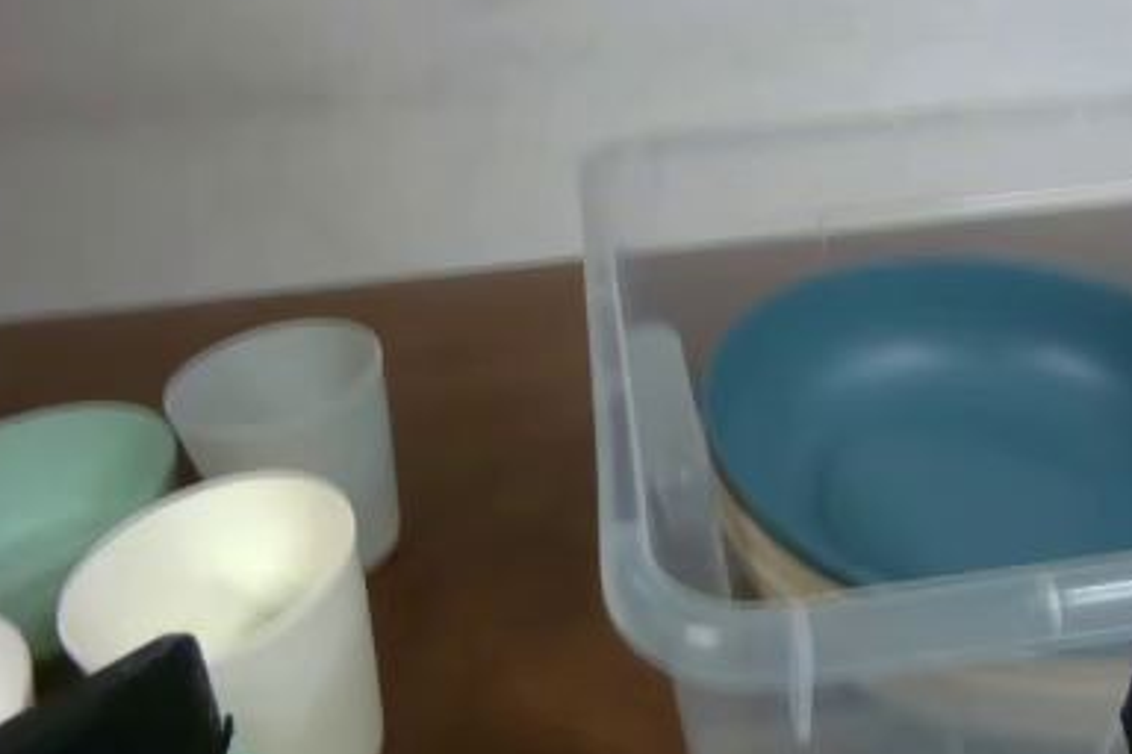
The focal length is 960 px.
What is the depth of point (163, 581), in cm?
28.1
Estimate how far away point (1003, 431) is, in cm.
37.2
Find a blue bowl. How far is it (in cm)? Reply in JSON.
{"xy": [980, 413], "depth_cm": 37.8}
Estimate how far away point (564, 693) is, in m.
0.32
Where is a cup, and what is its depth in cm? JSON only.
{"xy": [225, 566], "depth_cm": 29.4}
